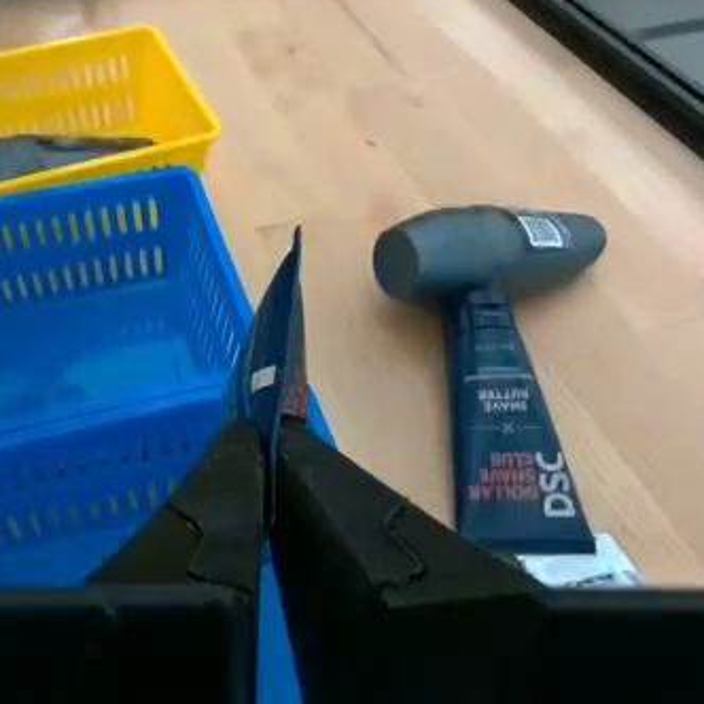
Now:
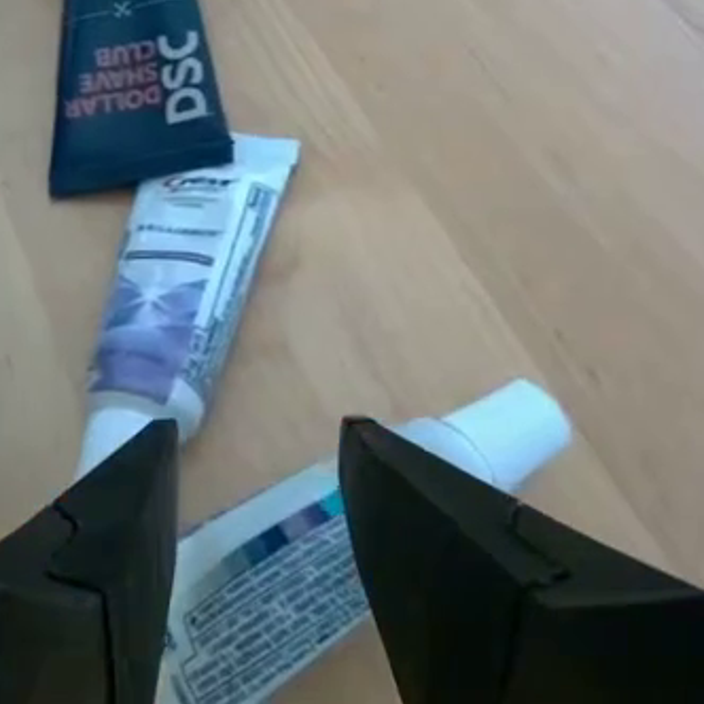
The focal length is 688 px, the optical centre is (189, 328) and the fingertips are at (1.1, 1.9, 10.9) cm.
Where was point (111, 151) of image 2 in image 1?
[504, 529]
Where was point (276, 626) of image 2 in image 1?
out of view
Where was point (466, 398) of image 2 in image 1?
out of view
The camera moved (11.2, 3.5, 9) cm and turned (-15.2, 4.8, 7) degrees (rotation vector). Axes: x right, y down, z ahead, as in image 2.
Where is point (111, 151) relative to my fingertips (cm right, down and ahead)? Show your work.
Match in image 1: (504, 529)
Lens distortion: small
With the camera's turn undone = (504, 529) rotated by (15.2, -4.8, -7) degrees = (437, 305)
Shift in x = 437 - 111 = 326 px
Pixels from centre = 437 - 189 = 248 px
Depth = (focal length * move right - pixels from centre * move ahead) / shift = (688 * 11.2 - 248 * 9) / 326 = (7705.6 - 2232) / 326 = 5473.6 / 326 = 16.8 cm
Right of the camera = (x - centre x) * depth / focal length = (111 - 189) * 16.8 / 688 = -1.9 cm
Down from the camera = (y - centre y) * depth / focal length = (151 - 328) * 16.8 / 688 = -4.3 cm
Offset = (right, down, depth) - fingertips = (-1.9, -4.3, 16.8) - (1.1, 1.9, 10.9) = (-3.0, -6.2, 5.9) cm
Would the fingertips close on that exact spot? no
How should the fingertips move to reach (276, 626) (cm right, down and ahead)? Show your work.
Match in image 1: out of view, so can't triangulate
Depth ~ 11.6 cm
Right of the camera = (x - centre x) * depth / focal length = (276 - 189) * 11.6 / 688 = 1.5 cm
Down from the camera = (y - centre y) * depth / focal length = (626 - 328) * 11.6 / 688 = 5.0 cm
Offset = (right, down, depth) - fingertips = (1.5, 5.0, 11.6) - (1.1, 1.9, 10.9) = (0.4, 3.1, 0.7) cm
Would the fingertips close on that exact spot? no
